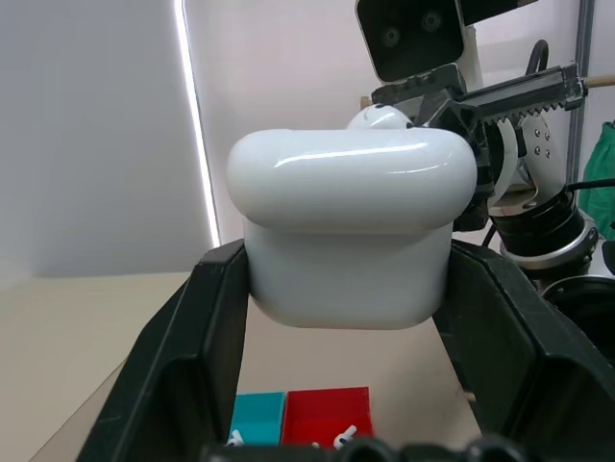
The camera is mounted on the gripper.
Can you estimate how far the surface at (x=291, y=209) is from the case near (x=351, y=231)? Use a full sentence. The straight-line distance between the case near (x=351, y=231) and the surface at (x=291, y=209) is 1.4 centimetres.
Which one is closer to the lens, the surface at (x=364, y=427) or the case near (x=351, y=231), in this image? Use a full sentence. Between the surface at (x=364, y=427) and the case near (x=351, y=231), the one closer to the camera is the case near (x=351, y=231).
In this image, is the surface at (x=263, y=197) over 10 centimetres away from the camera? Nope
Any idea how far the surface at (x=531, y=376) is from the surface at (x=460, y=313)? Use a full sentence. Taking depth into account, the surface at (x=531, y=376) and the surface at (x=460, y=313) are 2.4 centimetres apart.
From the camera, how far is the surface at (x=531, y=376)? Use a full sentence. The camera sees the surface at (x=531, y=376) at a depth of 6.0 centimetres.
